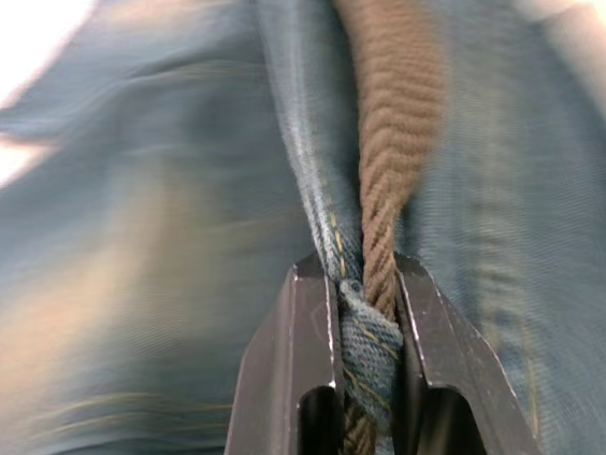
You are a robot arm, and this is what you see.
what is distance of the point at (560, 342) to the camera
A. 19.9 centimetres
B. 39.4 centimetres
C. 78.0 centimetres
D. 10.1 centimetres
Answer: D
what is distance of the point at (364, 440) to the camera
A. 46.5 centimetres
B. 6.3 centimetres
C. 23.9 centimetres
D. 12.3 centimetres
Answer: B
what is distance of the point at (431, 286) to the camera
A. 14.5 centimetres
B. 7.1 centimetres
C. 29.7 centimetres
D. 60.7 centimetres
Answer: B
